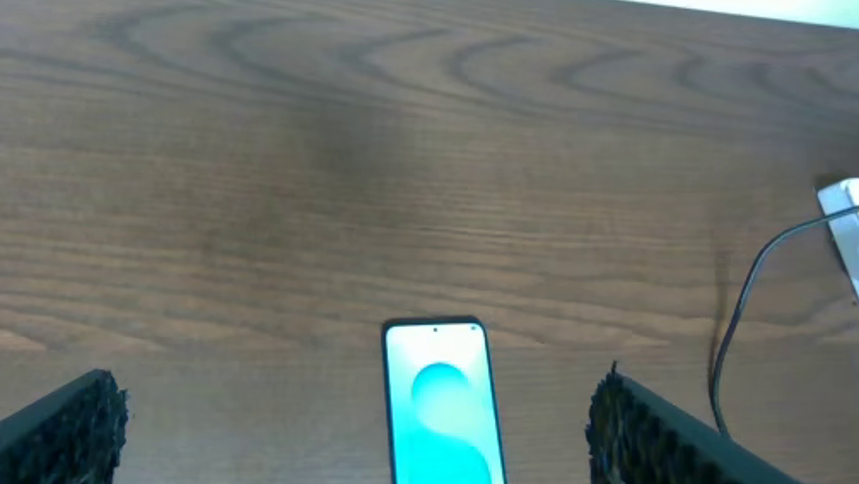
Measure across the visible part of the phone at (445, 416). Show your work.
Real size: about 7.7 cm
Opposite edges: (387, 421), (496, 413)
Size in pixels = sqrt((496 - 387)^2 + (421 - 413)^2) = 109 px
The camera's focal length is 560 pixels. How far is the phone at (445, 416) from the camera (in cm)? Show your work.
Distance from the camera = focal length * real size / size in pixels = 560 * 7.7 / 109 = 39.6 cm
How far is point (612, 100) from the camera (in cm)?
52.3
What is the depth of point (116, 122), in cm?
42.2
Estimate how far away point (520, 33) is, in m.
0.54
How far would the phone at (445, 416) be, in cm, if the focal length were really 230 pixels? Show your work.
Distance from the camera = focal length * real size / size in pixels = 230 * 7.7 / 109 = 16.2 cm
